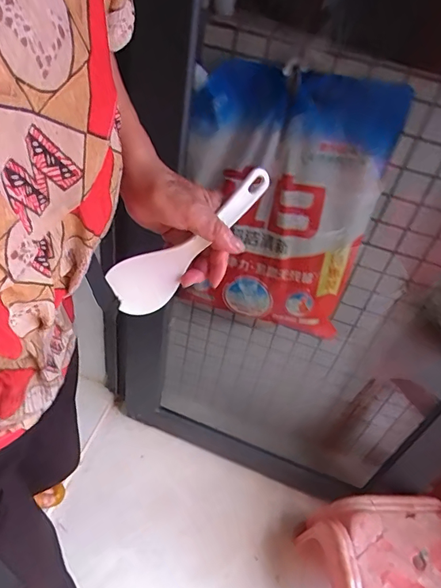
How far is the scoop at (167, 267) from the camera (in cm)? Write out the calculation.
Endpoints: (113, 293), (269, 184)
Actual size ≈ 18.1 cm
Apparent size = √((269 - 113)² + (293 - 184)²) = 190 px
Focal length ≈ 440 px
Distance from the camera = focal length · actual size / apparent size = 440 · 18.1 / 190 = 41.9 cm
